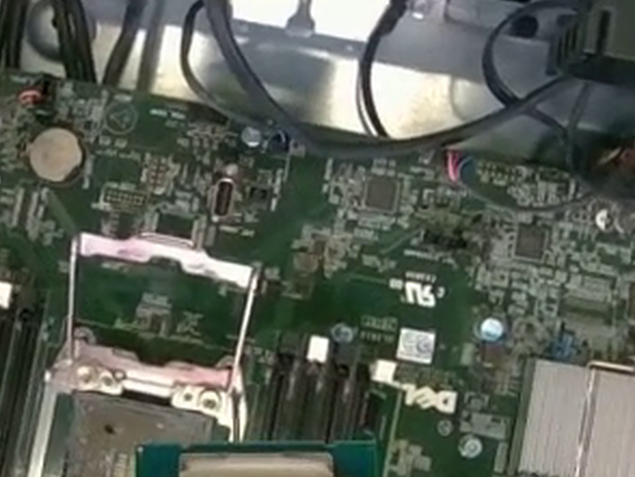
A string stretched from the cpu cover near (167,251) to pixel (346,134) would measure 8.0 cm.
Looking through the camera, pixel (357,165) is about 32.8 cm away.
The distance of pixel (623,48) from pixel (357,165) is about 10.3 cm.
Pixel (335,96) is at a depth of 34.2 cm.
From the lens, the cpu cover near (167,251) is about 31.7 cm away.
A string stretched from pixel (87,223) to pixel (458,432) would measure 15.8 cm.
